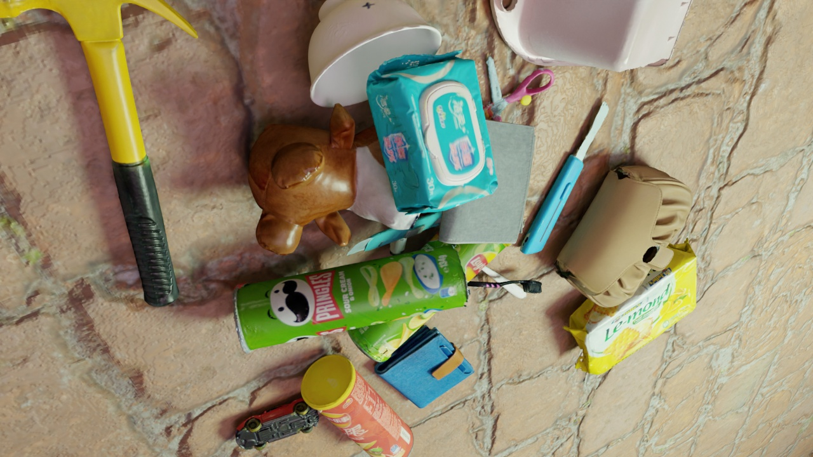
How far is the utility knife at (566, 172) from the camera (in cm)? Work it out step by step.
Opposite edges: (604, 101), (528, 254)
Physical size across the view ≈ 22.0 cm
Apparent size = sqrt((604 - 528)^2 + (254 - 101)^2) = 171 px
Focal length ≈ 580 px
Depth = focal length * physical size / apparent size = 580 * 22.0 / 171 = 74.6 cm
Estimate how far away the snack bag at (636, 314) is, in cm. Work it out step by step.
Opposite edges: (572, 336), (696, 257)
Physical size across the view ≈ 24.2 cm
Apparent size = sqrt((696 - 572)^2 + (336 - 257)^2) = 147 px
Depth = focal length * physical size / apparent size = 580 * 24.2 / 147 = 95.5 cm
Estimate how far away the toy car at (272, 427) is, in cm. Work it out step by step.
Opposite edges: (235, 441), (316, 410)
Physical size across the view ≈ 11.0 cm
Apparent size = sqrt((316 - 235)^2 + (441 - 410)^2) = 87 px
Depth = focal length * physical size / apparent size = 580 * 11.0 / 87 = 73.3 cm
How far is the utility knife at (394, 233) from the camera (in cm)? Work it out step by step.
Opposite edges: (347, 253), (440, 216)
Physical size across the view ≈ 10.7 cm
Apparent size = sqrt((440 - 347)^2 + (253 - 216)^2) = 100 px
Depth = focal length * physical size / apparent size = 580 * 10.7 / 100 = 62.1 cm
